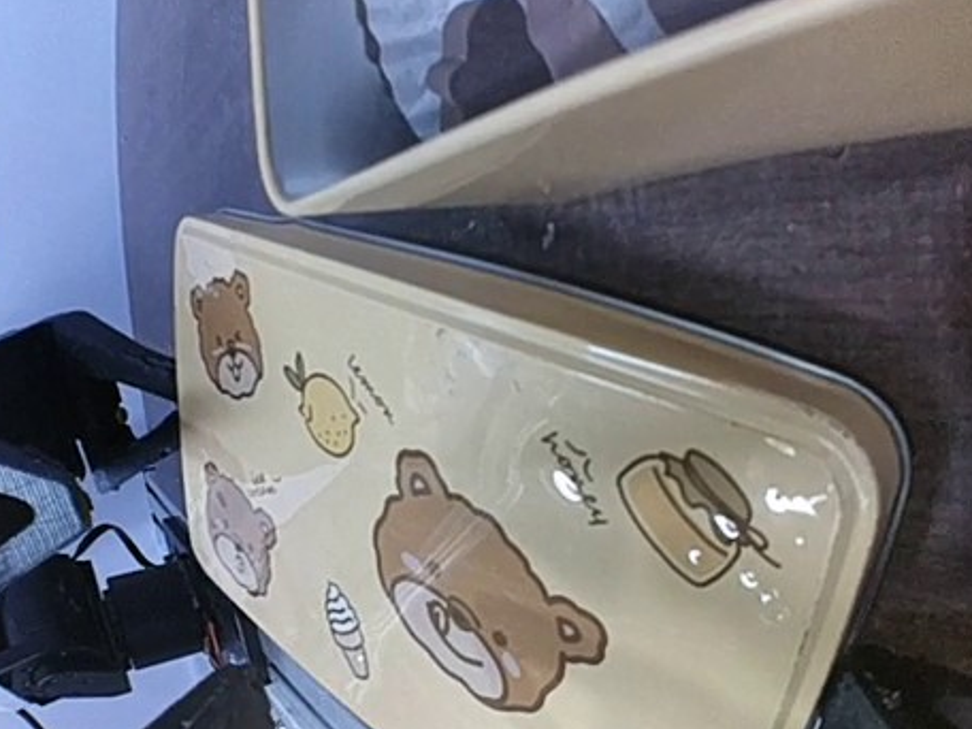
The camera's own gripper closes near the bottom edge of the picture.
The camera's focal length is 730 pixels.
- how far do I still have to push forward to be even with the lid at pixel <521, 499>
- 0.029 m more.
